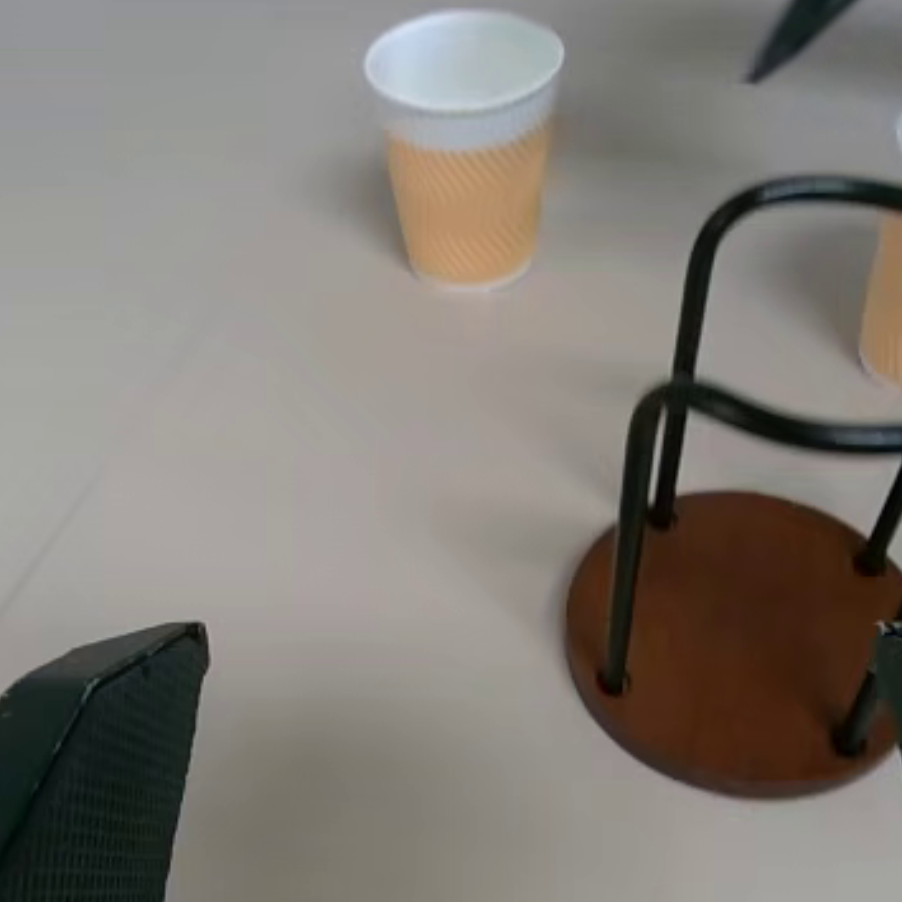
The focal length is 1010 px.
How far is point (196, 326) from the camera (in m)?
0.411
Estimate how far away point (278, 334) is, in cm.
40.4
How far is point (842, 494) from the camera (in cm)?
33.1
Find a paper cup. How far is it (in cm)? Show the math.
Position in the image: (466, 80)
Edges: (390, 148), (547, 148)
Apparent size = 547 − 390 = 157 px
Real size ≈ 5.8 cm
Depth = focal length × real size ÷ apparent size = 1010 × 5.8 ÷ 157 = 37.3 cm
